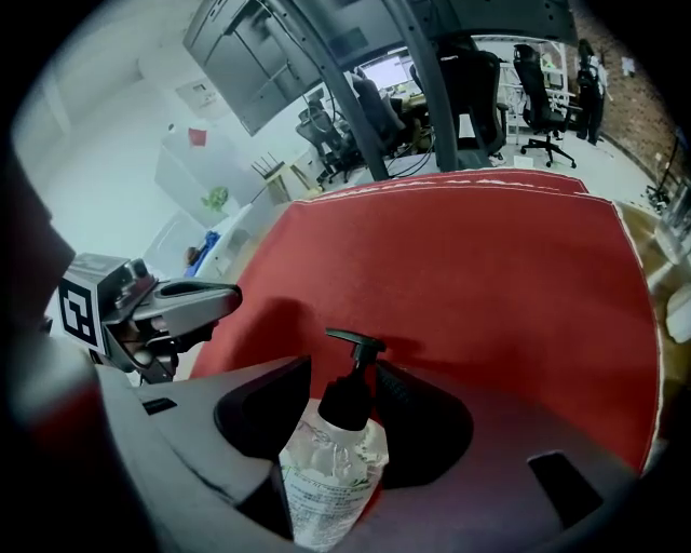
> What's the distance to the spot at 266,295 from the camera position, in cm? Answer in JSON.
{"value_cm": 26.0}
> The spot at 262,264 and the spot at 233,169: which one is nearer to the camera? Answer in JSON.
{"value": "spot at 262,264"}
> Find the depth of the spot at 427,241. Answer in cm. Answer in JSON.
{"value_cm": 17.2}
